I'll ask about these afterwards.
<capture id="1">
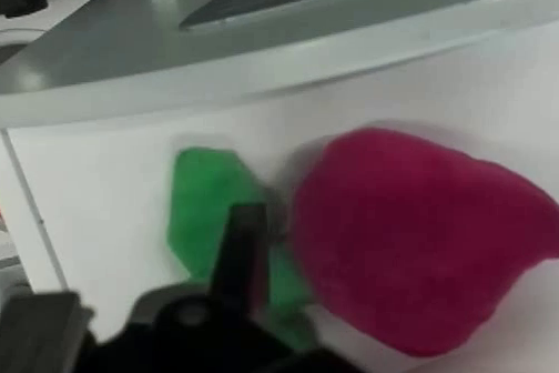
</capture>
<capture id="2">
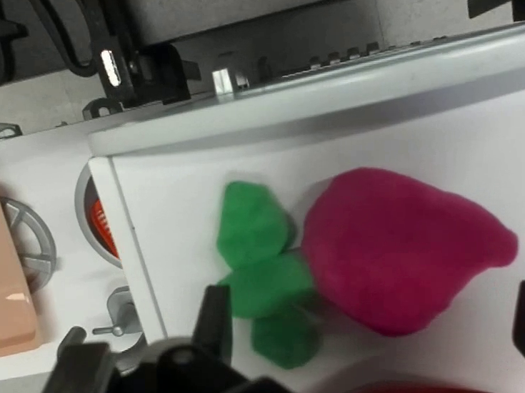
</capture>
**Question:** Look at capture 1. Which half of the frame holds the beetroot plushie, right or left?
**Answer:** Right

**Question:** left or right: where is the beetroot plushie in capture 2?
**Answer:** Right

